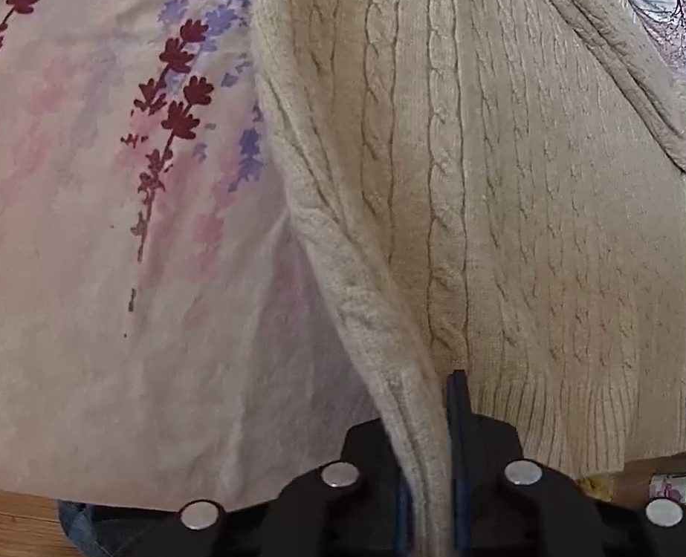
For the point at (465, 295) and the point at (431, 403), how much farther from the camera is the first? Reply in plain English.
2.0in more distance.

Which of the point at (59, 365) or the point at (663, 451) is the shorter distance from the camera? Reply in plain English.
That's the point at (59, 365).

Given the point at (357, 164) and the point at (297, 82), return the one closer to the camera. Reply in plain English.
The point at (297, 82) sits closer.

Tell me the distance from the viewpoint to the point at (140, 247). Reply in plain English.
I'd estimate 3.7in.

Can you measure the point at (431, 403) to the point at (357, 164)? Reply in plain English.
Best guess: 2.7in.

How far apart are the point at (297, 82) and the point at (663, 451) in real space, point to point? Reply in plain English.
Looks like 12.6in.

